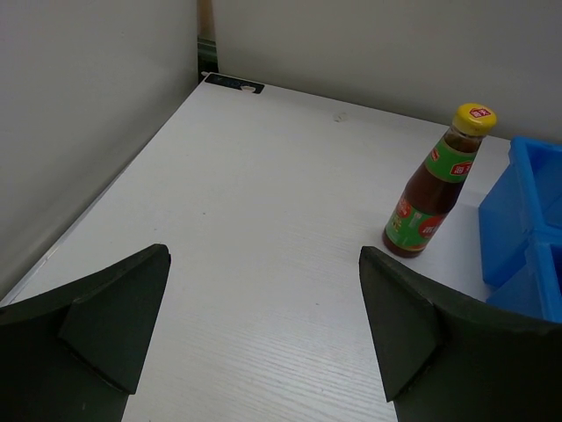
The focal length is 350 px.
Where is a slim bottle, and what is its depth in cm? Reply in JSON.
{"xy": [432, 191], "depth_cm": 33.9}
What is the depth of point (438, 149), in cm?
32.0
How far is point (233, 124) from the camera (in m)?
0.568
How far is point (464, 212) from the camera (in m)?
0.475
